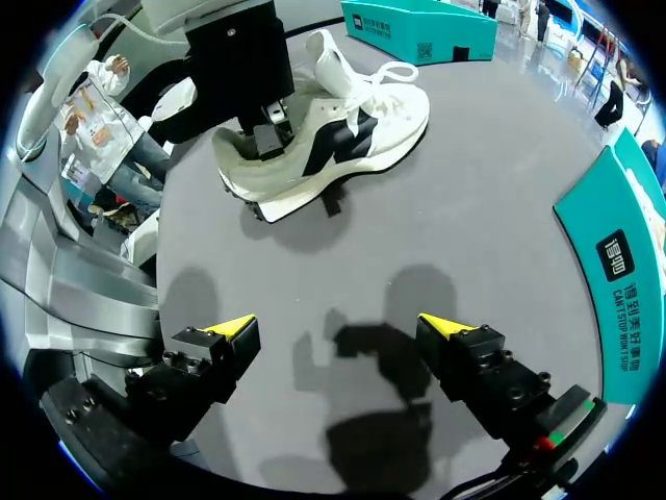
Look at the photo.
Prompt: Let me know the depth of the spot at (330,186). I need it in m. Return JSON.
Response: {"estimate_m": 0.274}

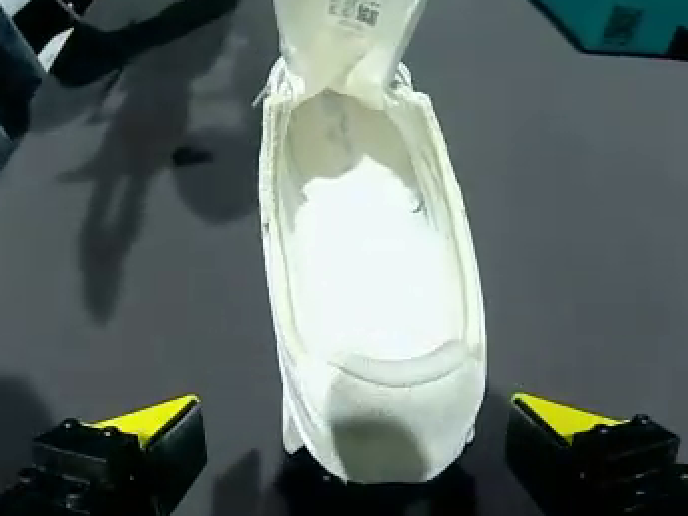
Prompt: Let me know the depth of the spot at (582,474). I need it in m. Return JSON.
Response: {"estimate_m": 0.063}

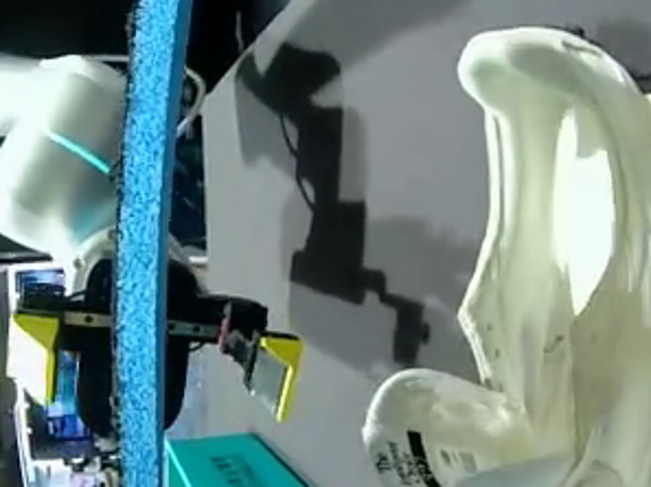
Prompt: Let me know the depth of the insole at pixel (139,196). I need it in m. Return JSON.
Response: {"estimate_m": 0.065}

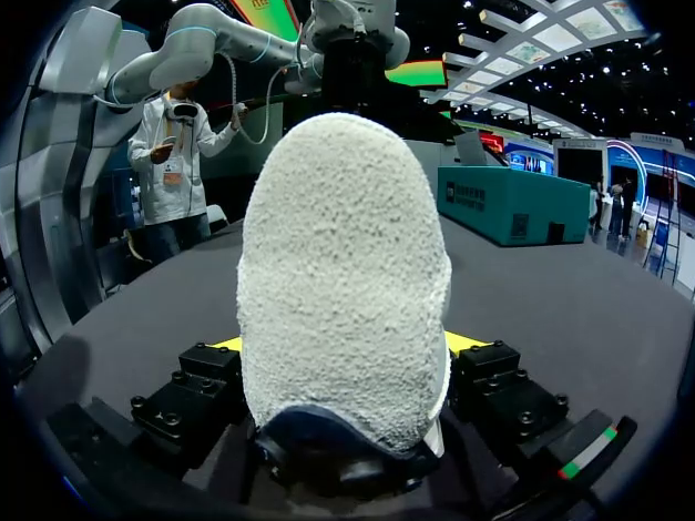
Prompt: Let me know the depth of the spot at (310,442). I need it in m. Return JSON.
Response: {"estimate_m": 0.044}

